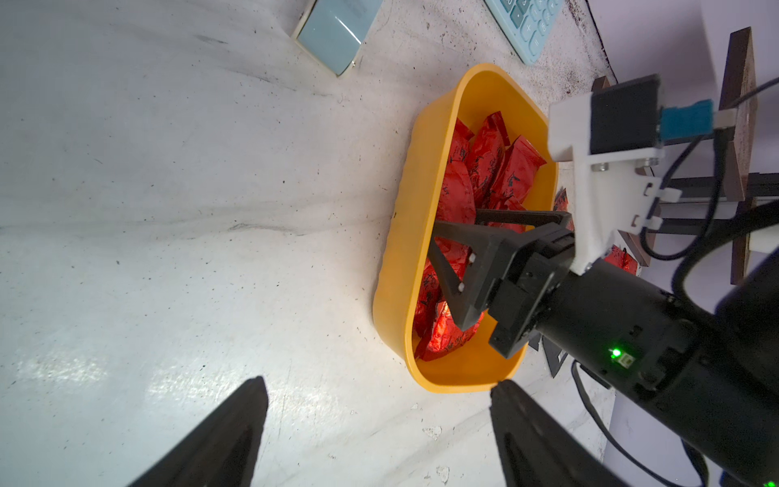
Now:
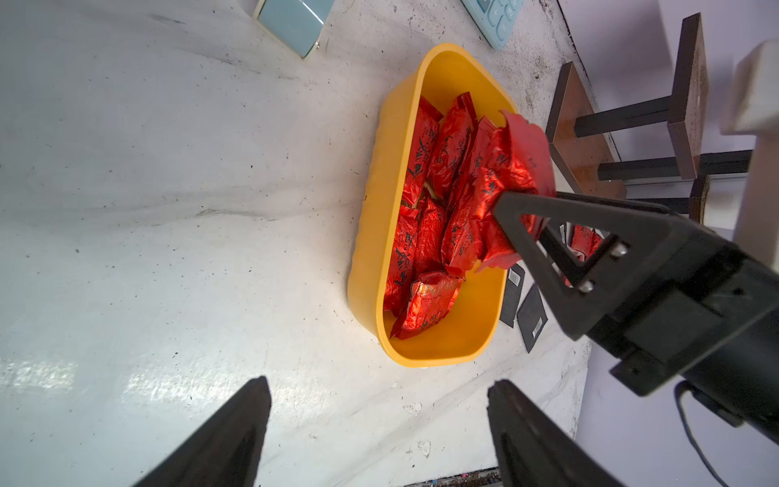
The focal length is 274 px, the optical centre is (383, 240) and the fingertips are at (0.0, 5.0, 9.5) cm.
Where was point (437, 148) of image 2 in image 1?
[467, 167]
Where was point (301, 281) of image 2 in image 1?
[326, 297]
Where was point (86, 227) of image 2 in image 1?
[127, 240]
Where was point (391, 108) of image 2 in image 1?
[423, 126]
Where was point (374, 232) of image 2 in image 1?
[407, 245]
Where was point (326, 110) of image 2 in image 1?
[357, 127]
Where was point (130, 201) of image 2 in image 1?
[169, 215]
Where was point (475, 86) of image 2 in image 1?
[508, 104]
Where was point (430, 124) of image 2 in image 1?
[461, 143]
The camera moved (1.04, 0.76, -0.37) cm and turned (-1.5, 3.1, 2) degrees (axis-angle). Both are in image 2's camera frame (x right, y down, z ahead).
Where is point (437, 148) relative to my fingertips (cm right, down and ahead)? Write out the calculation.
Same point in image 1: (467, 167)
Lens distortion: small
Corrected for the turn = (467, 167) rotated by (1.5, -3.1, -2) degrees = (449, 158)
Disparity in x = 449 − 437 = 12 px
Pixels from centre = 449 − 383 = 66 px
Depth = (focal length × move right − pixels from centre × move ahead) / disparity = (274 × 1.04 − 66 × (-0.37)) / 12 = (284.96 − (-24.42)) / 12 = 309.38 / 12 = 25.8 cm
Right of the camera ≈ 5.1 cm
Down from the camera ≈ -8.1 cm
From the fingertips = (right, down, depth) − fingertips = (5.1, -8.1, 25.8) − (0.0, 5.0, 9.5) = (5.1, -13.1, 16.3) cm
Would the fingertips close on that exact spot? no
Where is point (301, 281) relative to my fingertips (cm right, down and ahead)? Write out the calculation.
Same point in image 1: (326, 297)
Lens distortion: small
Corrected for the turn = (326, 297) rotated by (1.5, -3.1, -2) degrees = (313, 292)
Disparity in x = 313 − 301 = 12 px
Pixels from centre = 313 − 383 = -70 px
Depth = (focal length × move right − pixels from centre × move ahead) / disparity = (274 × 1.04 − (-70) × (-0.37)) / 12 = (284.96 − 25.9) / 12 = 259.06 / 12 = 21.6 cm
Right of the camera = (x − centre x) × depth / focal length = (301 − 383) × 21.6 / 274 = -6.5 cm
Down from the camera = (y − centre y) × depth / focal length = (281 − 240) × 21.6 / 274 = 3.2 cm
From the fingertips = (right, down, depth) − fingertips = (-6.5, 3.2, 21.6) − (0.0, 5.0, 9.5) = (-6.5, -1.8, 12.1) cm
Would the fingertips close on that exact spot? no
